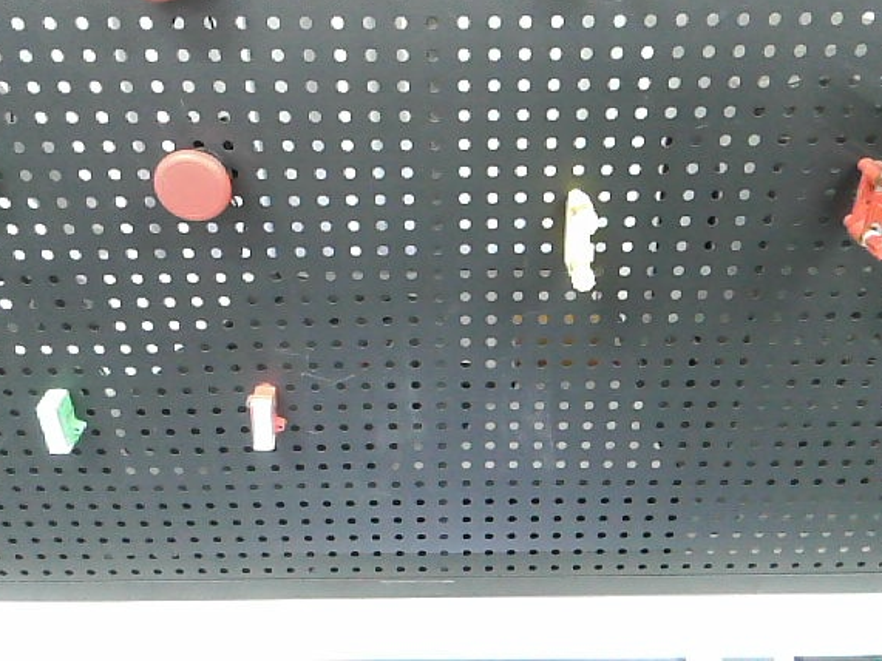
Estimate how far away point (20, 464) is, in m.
0.506
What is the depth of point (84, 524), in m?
0.528
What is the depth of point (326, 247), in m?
0.436
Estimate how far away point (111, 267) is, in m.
0.441
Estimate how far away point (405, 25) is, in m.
0.385
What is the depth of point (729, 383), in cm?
48.4
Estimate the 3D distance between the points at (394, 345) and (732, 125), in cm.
23.3
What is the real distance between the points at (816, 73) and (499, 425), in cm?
27.7
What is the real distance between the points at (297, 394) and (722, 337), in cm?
26.8
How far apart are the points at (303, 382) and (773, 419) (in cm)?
30.5
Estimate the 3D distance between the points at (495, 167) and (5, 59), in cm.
25.8
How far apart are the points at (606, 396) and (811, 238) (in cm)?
15.5
